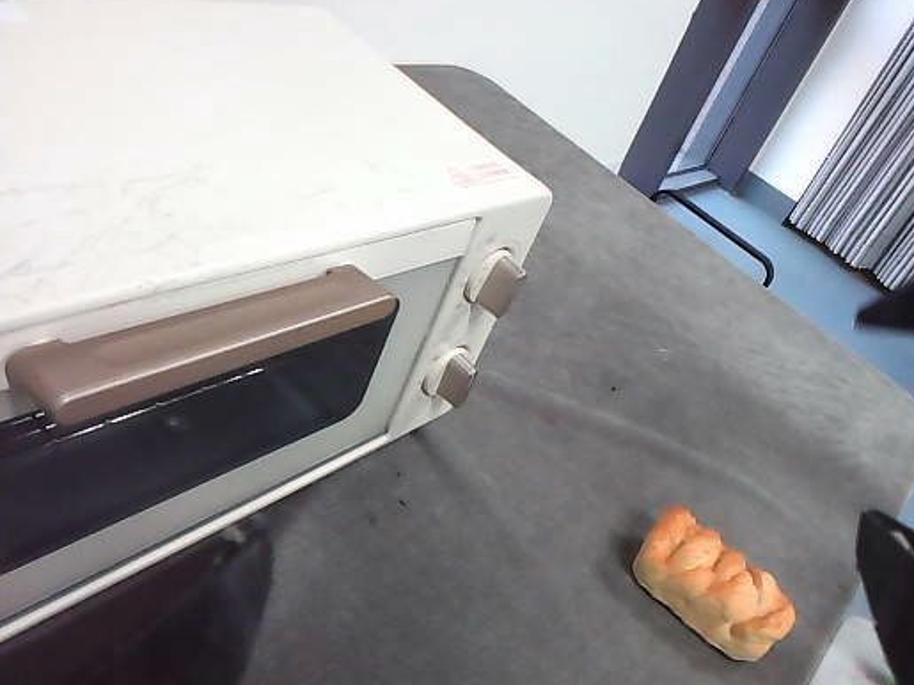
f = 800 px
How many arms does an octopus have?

Eight arms

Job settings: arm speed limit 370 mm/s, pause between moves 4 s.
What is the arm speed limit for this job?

370 mm/s

Quick one: is the bread near x=714, y=584 under 0.033 m wide? Return JSON.

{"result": false}

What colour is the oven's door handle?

The oven's door handle is brown.

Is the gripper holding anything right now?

No, the gripper isn't holding anything.

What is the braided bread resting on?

The grey tabletop

How big is the bread near x=714, y=584 along its longest side (m)? Return JSON.

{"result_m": 0.104}

